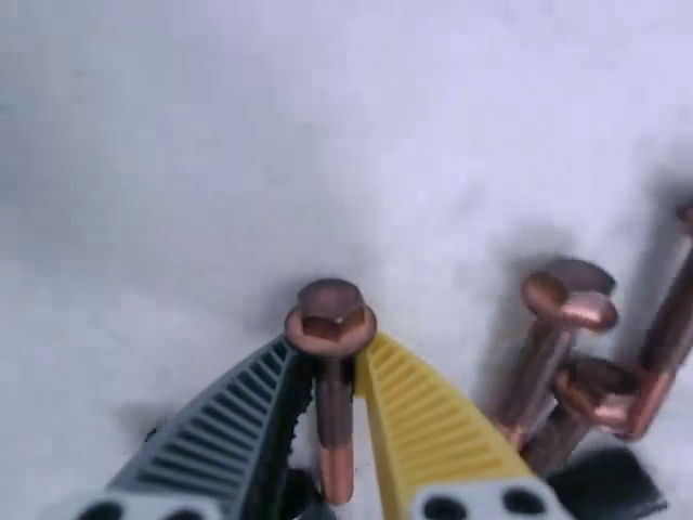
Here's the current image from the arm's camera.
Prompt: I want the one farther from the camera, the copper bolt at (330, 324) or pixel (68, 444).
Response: pixel (68, 444)

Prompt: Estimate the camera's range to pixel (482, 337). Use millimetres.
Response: about 128 mm

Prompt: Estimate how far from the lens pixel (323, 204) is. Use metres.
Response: about 0.113 m

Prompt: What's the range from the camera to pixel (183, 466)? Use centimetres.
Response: about 8.4 cm

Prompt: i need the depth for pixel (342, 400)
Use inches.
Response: about 4.8 in

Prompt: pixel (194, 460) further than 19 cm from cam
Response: no

